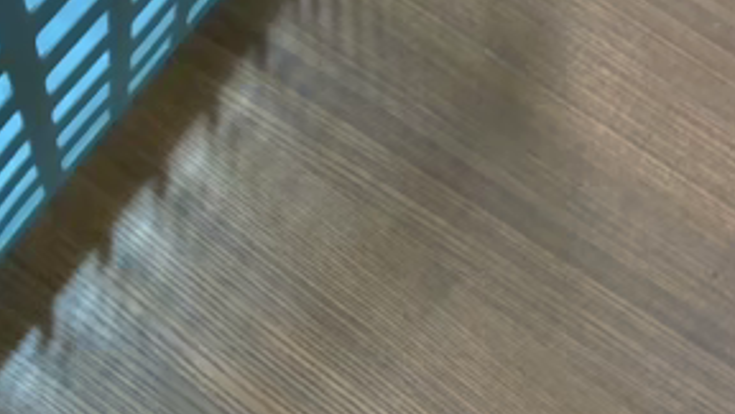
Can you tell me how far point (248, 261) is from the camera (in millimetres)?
338

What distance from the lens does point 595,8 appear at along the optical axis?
413 mm

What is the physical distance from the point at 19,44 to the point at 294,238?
0.174 meters

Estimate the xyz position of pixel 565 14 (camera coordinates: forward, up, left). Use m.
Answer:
(0.409, 0.093, -0.095)

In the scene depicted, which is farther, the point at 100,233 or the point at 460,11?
the point at 460,11

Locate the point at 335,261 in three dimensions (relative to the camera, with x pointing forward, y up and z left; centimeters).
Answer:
(34.5, -2.3, 1.4)

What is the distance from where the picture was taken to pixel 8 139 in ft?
0.717

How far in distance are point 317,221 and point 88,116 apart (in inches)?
4.27

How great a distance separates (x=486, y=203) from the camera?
367 millimetres

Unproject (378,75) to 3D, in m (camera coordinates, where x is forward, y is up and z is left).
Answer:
(0.380, 0.059, -0.005)

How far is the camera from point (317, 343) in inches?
13.06

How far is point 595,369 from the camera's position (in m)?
0.349

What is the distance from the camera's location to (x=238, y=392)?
1.048 feet

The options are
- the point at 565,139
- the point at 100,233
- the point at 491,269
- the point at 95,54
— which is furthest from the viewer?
the point at 565,139

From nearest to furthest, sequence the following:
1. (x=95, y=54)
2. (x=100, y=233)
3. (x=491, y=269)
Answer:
(x=95, y=54), (x=100, y=233), (x=491, y=269)

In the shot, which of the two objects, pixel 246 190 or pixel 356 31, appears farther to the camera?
pixel 356 31

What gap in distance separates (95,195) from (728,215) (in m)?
0.281

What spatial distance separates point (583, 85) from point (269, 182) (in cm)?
15.6

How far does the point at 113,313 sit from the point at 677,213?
25.1 cm

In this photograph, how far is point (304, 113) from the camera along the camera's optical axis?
0.366 m

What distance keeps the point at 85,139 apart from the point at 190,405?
0.354ft

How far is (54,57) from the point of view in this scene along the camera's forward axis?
21.2cm

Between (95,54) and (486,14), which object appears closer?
(95,54)
